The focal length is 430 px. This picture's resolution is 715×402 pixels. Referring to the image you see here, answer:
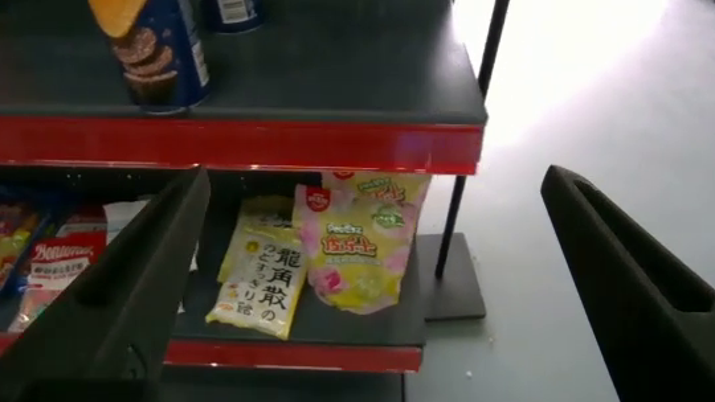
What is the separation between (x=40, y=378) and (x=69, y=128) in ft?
1.128

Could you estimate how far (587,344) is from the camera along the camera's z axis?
4.026 ft

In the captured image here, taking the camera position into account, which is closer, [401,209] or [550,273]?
[401,209]

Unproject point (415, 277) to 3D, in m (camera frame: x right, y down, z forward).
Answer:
(0.093, 0.124, 0.717)

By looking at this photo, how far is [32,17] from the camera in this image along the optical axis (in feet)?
1.563

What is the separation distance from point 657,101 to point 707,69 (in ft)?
1.334

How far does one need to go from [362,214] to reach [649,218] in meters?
1.400

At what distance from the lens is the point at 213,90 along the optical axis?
14.12 inches

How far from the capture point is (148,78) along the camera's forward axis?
31.6 cm

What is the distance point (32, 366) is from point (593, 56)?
8.273ft

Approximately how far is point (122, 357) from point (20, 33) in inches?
21.06

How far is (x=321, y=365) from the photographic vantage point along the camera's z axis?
2.138 feet

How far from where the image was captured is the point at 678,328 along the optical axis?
7.7cm

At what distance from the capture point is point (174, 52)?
0.313 metres

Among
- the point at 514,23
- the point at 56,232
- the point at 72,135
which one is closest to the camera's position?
the point at 72,135

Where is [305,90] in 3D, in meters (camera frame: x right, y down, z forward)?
(-0.043, -0.091, 0.357)

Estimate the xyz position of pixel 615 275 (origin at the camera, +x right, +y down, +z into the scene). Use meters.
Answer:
(0.054, 0.016, 0.094)

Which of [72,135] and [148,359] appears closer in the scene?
[148,359]

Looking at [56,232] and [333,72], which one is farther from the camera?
[56,232]

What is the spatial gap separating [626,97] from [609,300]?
2.240m

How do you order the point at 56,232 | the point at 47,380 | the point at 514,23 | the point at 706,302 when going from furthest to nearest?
the point at 514,23 → the point at 56,232 → the point at 706,302 → the point at 47,380

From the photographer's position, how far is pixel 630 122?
186.0 centimetres

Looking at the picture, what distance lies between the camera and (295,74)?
0.376 meters
